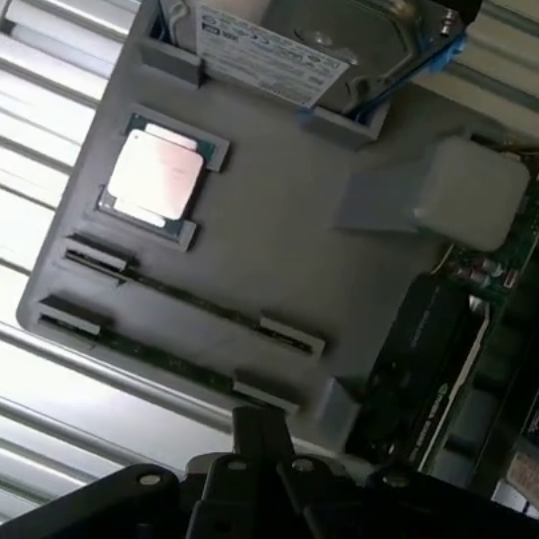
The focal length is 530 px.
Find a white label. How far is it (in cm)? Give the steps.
Location: (239, 51)
Edges: (196, 33), (330, 87)
Apparent size = sqrt((330 - 196)**2 + (87 - 33)**2) = 144 px
Physical size ~ 6.2 cm
Distance from the camera = focal length * physical size / apparent size = 530 * 6.2 / 144 = 22.8 cm
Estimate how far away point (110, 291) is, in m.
0.290
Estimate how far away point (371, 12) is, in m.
0.153
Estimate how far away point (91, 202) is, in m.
0.278
